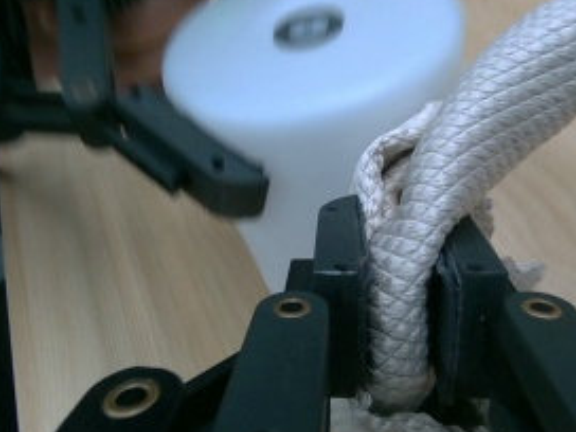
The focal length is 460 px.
What's the range from the camera to the folded cloth at (492,132)? I need it in centimeters. About 7.4 cm.
what is distance of the spot at (106,231) to the camera
I need it in centimeters. About 27.1 cm.
Assess if the spot at (56,185) is at a larger distance from the camera than the spot at (248,64). (yes/no) Yes.
Compute the depth of the spot at (466,240) in camera coordinates. I need it in centimeters. About 8.1 cm.
